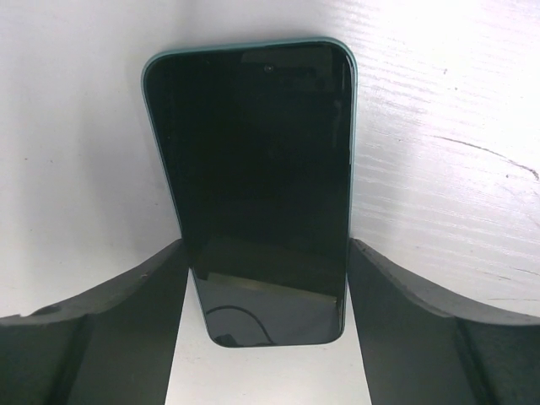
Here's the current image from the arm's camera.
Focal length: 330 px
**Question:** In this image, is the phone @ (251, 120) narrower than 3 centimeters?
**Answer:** no

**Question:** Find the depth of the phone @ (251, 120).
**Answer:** ~11.6 centimeters

